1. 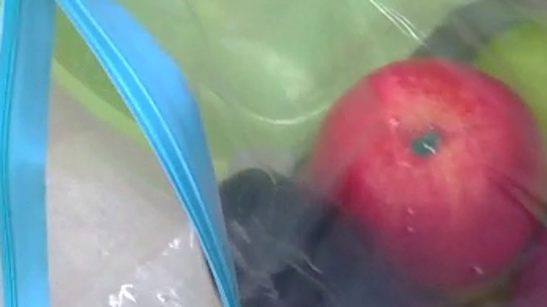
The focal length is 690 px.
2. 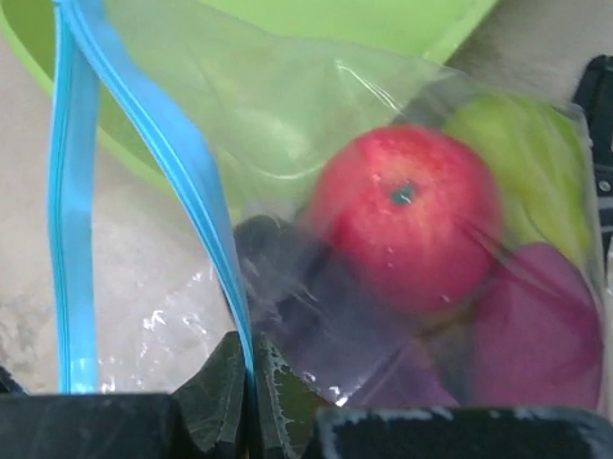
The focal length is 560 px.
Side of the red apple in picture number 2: right.
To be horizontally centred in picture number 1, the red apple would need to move left.
